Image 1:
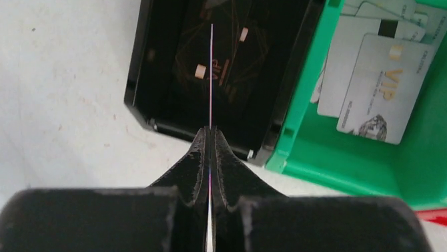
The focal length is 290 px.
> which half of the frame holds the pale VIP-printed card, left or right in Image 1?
right
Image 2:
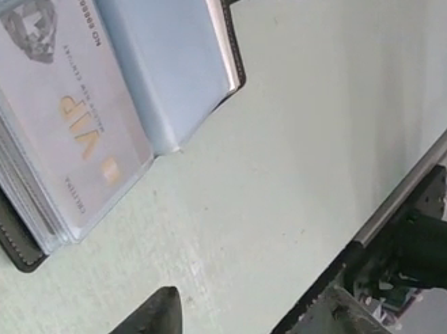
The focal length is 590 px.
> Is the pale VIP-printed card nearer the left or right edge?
left
